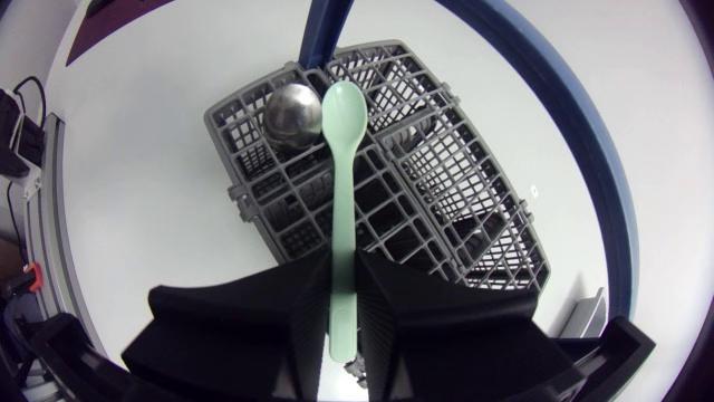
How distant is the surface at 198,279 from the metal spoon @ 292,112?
The distance is about 7.4 in.

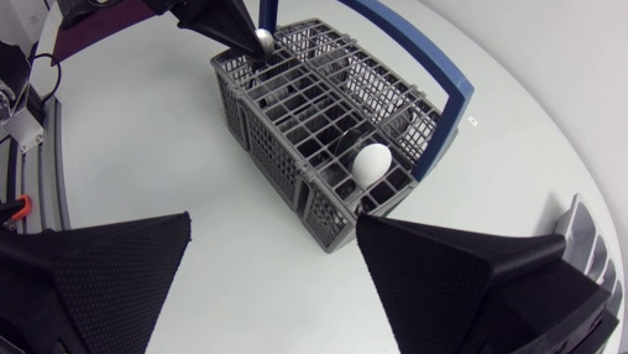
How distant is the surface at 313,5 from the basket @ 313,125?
The distance is about 17.7 in.

